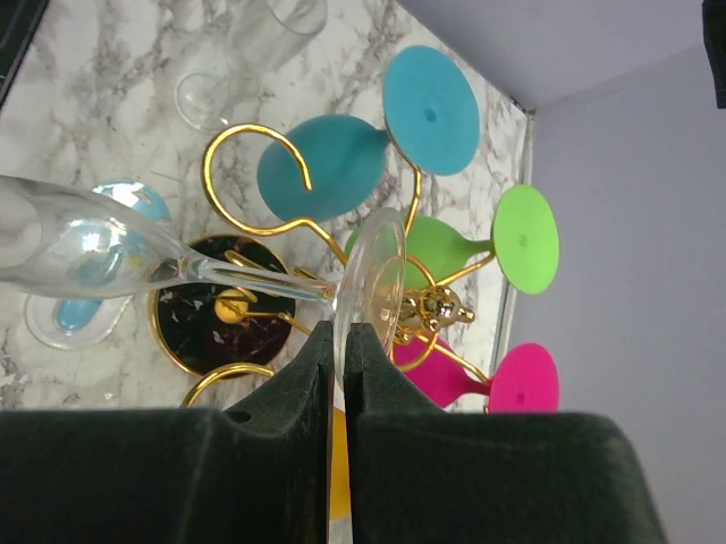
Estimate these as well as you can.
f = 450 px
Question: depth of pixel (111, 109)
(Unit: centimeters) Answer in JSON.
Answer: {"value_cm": 42.7}

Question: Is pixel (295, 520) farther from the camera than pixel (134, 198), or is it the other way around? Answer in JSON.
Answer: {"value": "pixel (134, 198)"}

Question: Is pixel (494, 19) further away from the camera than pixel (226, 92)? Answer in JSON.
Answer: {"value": true}

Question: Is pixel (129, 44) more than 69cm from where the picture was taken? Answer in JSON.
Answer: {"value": false}

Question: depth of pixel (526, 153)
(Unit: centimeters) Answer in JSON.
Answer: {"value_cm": 85.7}

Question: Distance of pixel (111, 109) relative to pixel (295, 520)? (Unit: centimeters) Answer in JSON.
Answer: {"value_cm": 47.6}

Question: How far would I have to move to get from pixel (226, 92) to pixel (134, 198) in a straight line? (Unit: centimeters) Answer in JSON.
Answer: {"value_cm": 16.1}

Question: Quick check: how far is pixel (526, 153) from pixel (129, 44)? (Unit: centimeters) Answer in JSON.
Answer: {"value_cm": 68.7}

